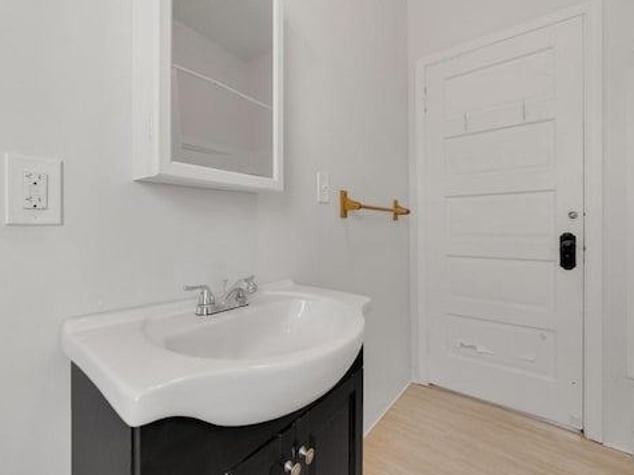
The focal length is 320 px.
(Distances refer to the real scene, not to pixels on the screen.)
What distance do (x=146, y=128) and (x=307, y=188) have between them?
25.4 inches

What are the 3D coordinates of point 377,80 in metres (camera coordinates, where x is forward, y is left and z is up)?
(1.69, -0.31, 0.84)

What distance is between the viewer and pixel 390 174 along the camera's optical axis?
1.82m

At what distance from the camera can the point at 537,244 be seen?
169 centimetres

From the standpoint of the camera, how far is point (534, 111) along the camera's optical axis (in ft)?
5.43

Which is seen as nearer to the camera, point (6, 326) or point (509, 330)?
point (6, 326)

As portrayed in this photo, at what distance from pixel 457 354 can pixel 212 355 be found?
1.64 meters

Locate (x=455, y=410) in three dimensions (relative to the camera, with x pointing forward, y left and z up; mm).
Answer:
(1797, -735, -916)

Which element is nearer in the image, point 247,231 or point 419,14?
point 247,231

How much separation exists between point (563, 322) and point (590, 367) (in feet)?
0.70

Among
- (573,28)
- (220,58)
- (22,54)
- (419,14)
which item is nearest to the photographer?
(22,54)

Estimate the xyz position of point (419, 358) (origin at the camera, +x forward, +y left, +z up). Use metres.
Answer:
(2.06, -0.63, -0.74)

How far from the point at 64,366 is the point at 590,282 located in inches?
79.0

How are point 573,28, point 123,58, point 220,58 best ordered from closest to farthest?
point 123,58 → point 220,58 → point 573,28

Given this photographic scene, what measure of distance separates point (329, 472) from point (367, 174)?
1.22 meters

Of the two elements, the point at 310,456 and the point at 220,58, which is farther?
the point at 220,58

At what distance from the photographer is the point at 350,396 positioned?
83cm

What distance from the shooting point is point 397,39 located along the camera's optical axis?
1892 mm

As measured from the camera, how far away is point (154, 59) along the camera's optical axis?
0.66m

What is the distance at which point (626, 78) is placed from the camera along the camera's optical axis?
1460mm

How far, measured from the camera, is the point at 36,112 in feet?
1.90

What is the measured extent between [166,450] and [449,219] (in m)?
1.83

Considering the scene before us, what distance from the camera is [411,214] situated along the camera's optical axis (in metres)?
2.05
